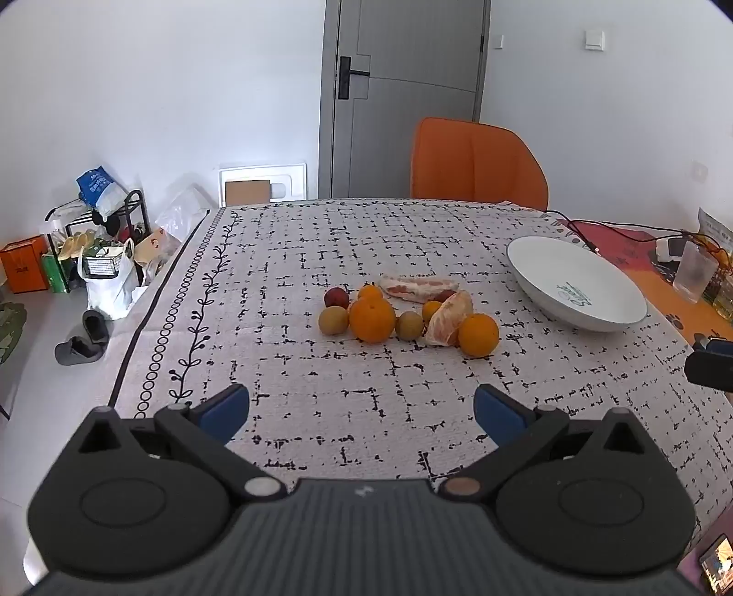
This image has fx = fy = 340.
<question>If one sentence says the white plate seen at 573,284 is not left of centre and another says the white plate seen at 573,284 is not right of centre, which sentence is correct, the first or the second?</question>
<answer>The first</answer>
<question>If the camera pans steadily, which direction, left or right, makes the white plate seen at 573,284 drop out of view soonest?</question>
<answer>Left</answer>
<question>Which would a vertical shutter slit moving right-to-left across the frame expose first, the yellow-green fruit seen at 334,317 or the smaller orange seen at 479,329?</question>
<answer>The smaller orange</answer>
